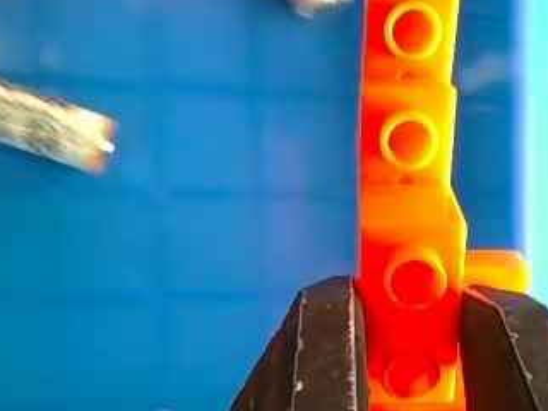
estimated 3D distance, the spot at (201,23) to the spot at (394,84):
8.2 centimetres
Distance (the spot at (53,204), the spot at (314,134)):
6.8 centimetres
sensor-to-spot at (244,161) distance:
18.3 centimetres
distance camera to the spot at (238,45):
18.4 centimetres
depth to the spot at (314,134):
18.6 centimetres
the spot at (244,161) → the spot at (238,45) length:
3.0 centimetres
